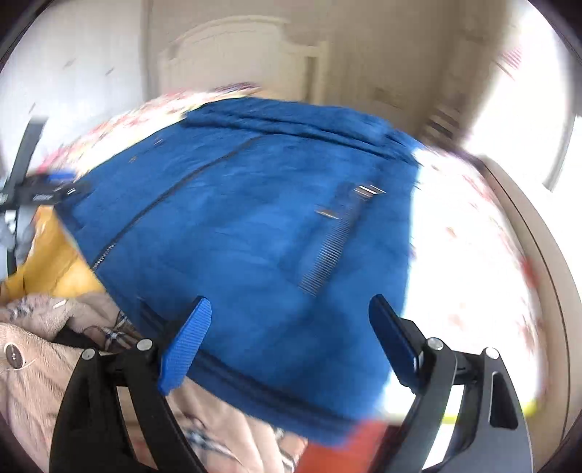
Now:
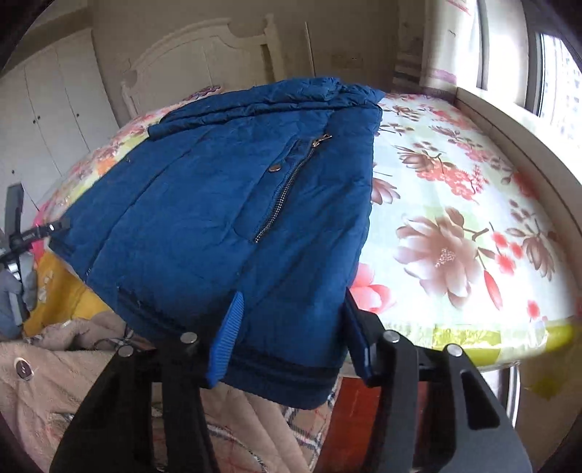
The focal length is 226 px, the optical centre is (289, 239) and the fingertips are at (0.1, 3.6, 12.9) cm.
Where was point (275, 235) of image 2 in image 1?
[329, 291]
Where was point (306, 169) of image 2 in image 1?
[359, 223]
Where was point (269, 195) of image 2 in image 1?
[322, 242]
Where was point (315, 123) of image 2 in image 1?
[365, 169]
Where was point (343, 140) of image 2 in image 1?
[392, 199]
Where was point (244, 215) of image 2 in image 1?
[297, 260]
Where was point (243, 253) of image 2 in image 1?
[295, 303]
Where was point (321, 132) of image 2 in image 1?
[370, 182]
